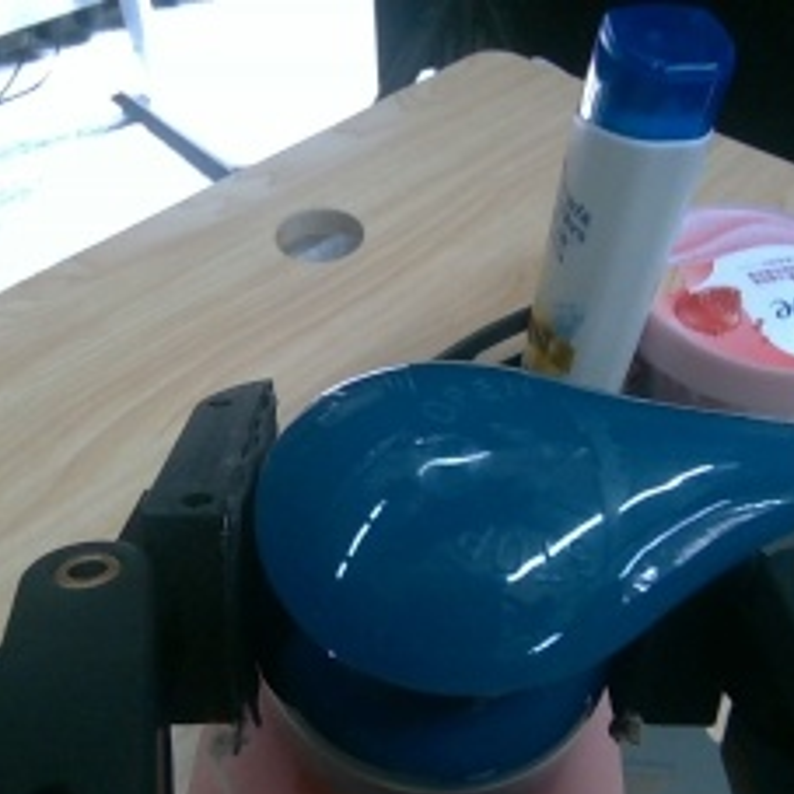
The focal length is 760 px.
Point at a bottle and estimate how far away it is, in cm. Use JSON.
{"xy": [662, 50], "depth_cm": 19.6}
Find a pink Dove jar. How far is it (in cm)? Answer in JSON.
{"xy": [774, 313], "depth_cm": 27.0}
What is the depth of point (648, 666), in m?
0.082
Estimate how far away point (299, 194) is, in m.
0.454
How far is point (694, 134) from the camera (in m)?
0.204
